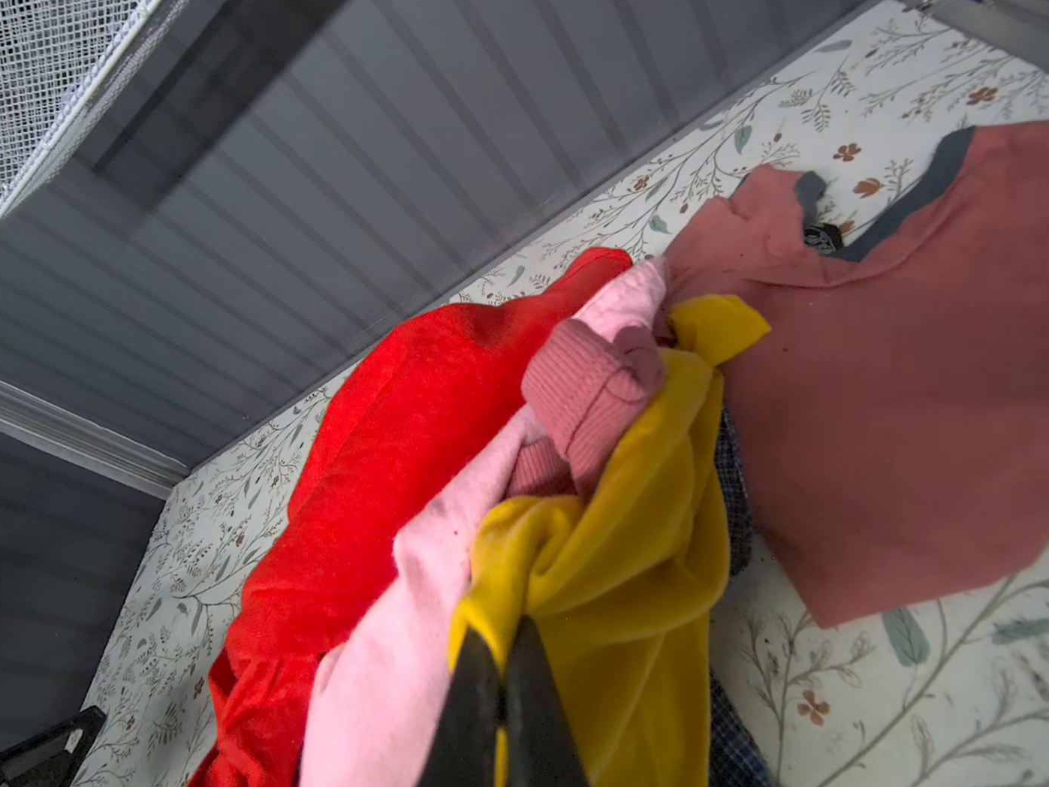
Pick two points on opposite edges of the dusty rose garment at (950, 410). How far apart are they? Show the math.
True span ≈ 20.6 cm
Edge pixels: (896, 203), (995, 580)
Span in pixels = √((995 − 896)² + (580 − 203)²) = 390 px
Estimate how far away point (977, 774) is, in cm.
18.8
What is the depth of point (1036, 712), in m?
0.19
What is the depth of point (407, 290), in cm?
66.2
